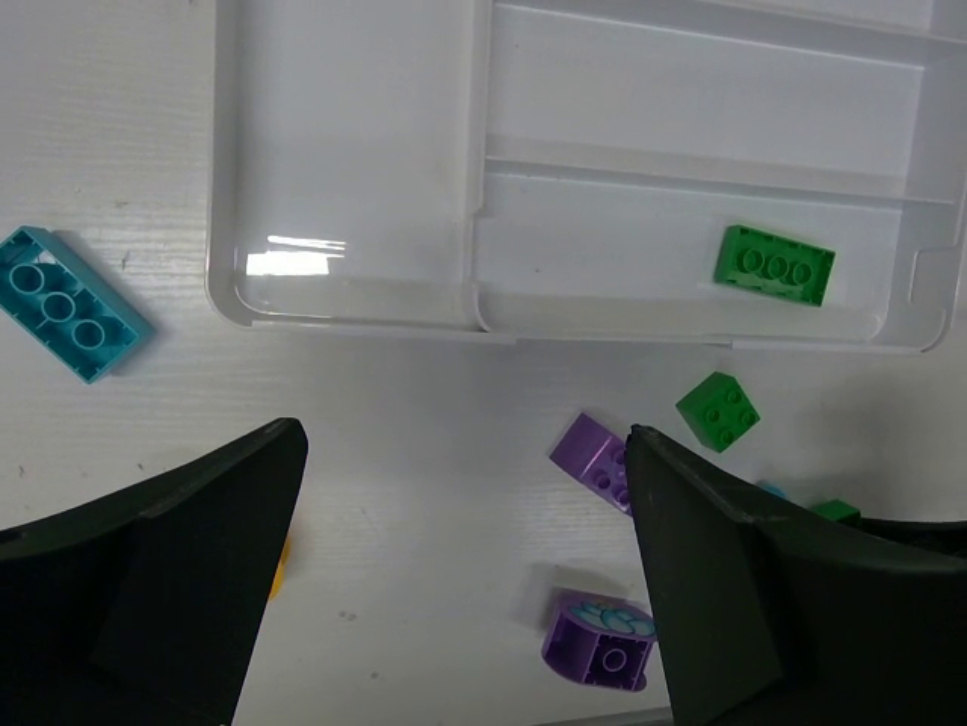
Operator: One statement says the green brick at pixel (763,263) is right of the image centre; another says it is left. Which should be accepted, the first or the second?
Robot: The first
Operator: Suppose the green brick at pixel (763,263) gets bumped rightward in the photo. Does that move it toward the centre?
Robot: No
